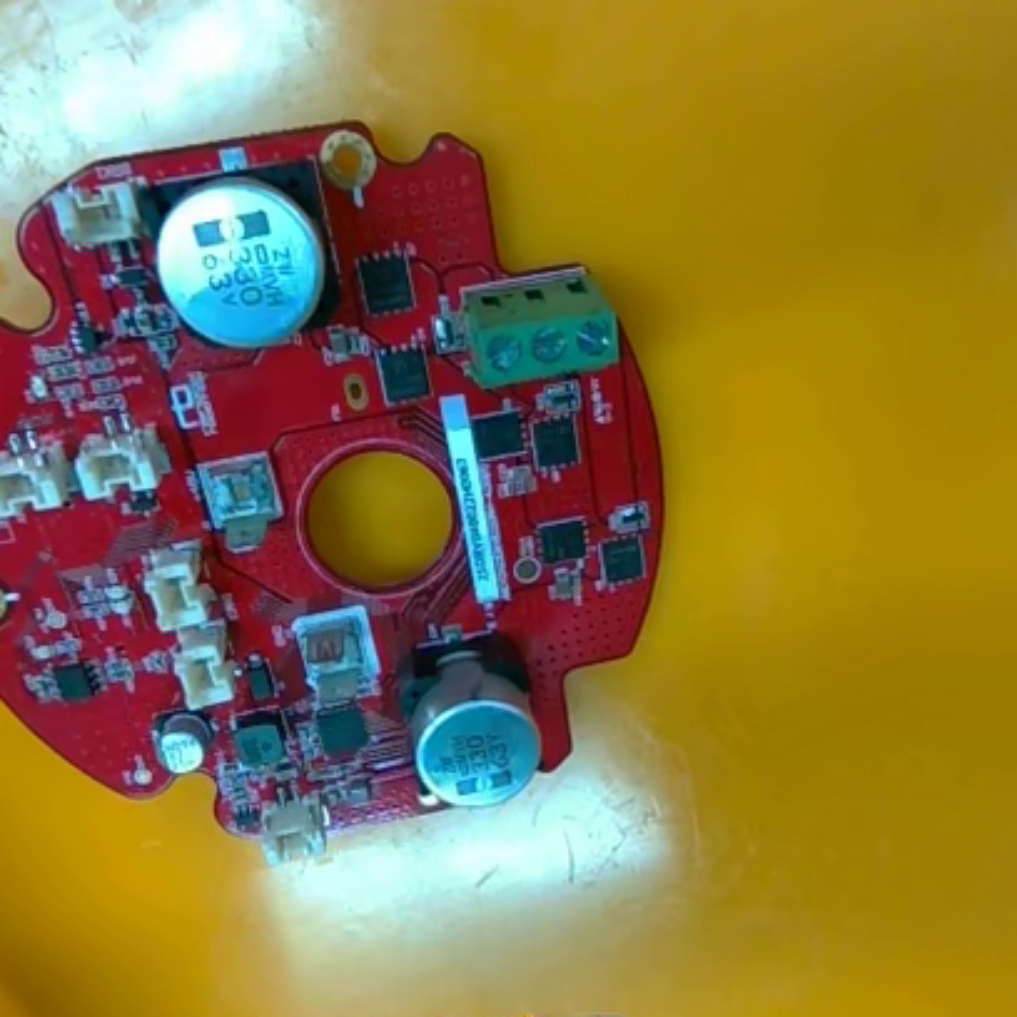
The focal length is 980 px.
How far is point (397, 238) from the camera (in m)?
0.111
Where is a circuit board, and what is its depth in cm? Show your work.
Pixel: (315, 542)
Edge pixels: (314, 130), (314, 851)
Size in the image = 851 − 130 = 721 px
Real size ≈ 9.8 cm
Depth = focal length × real size / size in the image = 980 × 9.8 / 721 = 13.3 cm
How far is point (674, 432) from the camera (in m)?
0.129
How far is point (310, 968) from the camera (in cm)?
16.8
